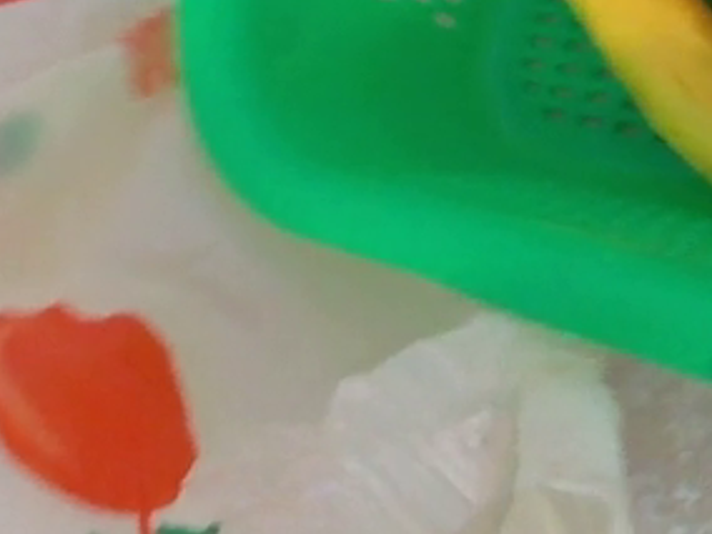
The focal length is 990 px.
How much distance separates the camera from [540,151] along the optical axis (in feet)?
0.96

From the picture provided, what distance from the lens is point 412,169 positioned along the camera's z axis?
0.24m

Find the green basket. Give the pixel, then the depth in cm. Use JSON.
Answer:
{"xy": [327, 114], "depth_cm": 25.6}

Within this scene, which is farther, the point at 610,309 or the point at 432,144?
the point at 432,144

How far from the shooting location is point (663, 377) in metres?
0.27

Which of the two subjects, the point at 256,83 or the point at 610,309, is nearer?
the point at 610,309

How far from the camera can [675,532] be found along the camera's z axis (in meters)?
0.26

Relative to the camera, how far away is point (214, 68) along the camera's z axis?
246mm

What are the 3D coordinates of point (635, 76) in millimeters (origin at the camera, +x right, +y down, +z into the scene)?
(67, -45, 245)

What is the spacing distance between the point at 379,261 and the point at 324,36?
0.09 meters

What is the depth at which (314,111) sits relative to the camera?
9.97 inches

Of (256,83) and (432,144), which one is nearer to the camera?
(256,83)

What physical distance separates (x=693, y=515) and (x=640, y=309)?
10.8 centimetres

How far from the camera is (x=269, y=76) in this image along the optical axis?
25.1 cm

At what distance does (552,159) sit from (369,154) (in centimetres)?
6.8

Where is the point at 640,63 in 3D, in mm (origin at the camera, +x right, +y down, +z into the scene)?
(67, -48, 243)

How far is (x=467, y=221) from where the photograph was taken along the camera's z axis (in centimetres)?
20.0

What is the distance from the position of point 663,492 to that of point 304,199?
0.413ft
